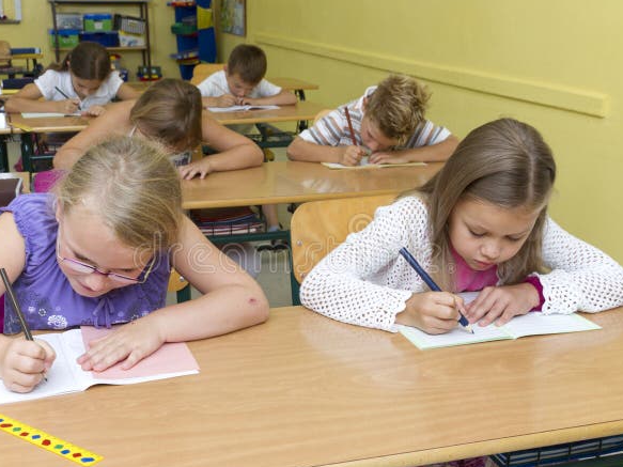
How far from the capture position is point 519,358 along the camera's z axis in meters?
1.21

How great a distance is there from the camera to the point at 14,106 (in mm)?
3873

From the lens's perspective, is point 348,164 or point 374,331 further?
point 348,164

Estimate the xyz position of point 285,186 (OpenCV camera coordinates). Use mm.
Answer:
(-85, -155, 2460)

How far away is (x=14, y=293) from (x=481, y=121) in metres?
2.86

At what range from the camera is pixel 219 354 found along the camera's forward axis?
120cm

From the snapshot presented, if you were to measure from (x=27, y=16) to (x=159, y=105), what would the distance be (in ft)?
22.3

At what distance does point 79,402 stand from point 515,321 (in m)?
0.78

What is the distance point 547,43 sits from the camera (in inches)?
125

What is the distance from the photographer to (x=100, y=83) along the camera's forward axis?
411 centimetres

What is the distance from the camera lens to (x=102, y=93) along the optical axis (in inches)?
166

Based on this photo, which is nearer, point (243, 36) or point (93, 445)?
point (93, 445)

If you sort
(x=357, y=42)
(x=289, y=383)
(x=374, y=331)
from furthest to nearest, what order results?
(x=357, y=42) > (x=374, y=331) > (x=289, y=383)

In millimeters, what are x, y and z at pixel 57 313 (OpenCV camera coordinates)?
(-455, 143, 1320)

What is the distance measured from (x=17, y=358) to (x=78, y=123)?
8.62 ft

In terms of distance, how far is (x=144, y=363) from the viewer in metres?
1.15

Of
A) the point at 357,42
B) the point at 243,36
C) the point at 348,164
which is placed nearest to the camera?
the point at 348,164

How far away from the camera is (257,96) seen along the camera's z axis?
447cm

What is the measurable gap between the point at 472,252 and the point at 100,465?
2.80ft

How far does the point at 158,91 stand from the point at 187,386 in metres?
1.58

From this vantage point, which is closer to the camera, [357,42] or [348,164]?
[348,164]

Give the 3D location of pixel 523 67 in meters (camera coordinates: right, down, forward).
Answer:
(0.94, -0.74, 3.34)

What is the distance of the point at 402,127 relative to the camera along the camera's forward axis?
8.83ft
